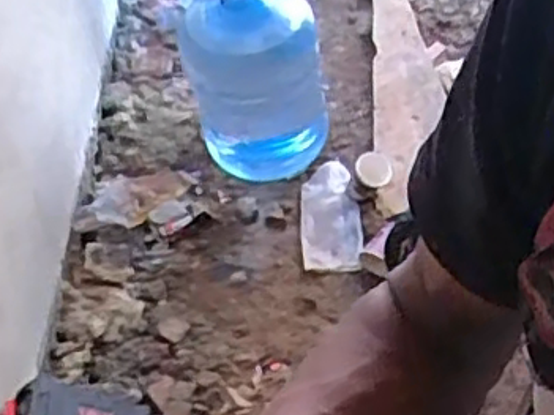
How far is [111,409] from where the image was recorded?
149.4 cm

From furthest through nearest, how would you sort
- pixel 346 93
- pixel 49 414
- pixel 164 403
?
pixel 346 93 > pixel 164 403 > pixel 49 414

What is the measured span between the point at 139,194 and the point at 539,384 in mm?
1621

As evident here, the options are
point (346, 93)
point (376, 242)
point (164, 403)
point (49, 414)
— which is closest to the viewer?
point (49, 414)

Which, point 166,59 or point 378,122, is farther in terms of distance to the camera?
point 166,59

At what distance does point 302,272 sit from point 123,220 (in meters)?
0.37

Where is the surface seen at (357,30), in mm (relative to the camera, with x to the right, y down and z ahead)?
(190, -418, 2132)

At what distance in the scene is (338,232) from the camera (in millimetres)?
1719

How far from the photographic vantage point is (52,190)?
1815 millimetres

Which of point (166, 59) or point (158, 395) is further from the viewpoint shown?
point (166, 59)

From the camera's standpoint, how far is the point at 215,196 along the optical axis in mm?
1885

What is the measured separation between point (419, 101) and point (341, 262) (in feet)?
1.36

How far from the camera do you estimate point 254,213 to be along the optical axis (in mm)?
1855

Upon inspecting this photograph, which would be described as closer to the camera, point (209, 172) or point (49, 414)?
point (49, 414)

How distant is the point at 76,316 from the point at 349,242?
52.5 centimetres

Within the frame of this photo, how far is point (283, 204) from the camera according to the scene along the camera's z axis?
6.124 ft

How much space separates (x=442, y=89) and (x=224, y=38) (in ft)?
1.72

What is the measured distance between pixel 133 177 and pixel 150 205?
92 mm

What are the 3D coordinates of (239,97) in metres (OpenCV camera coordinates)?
(-0.072, -0.212, 1.747)

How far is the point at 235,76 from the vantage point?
1698 millimetres

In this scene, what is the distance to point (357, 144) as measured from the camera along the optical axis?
1.97m

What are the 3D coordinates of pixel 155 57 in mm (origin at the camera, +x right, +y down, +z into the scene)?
(-293, -362, 2210)

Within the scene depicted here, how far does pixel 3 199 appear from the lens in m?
1.57
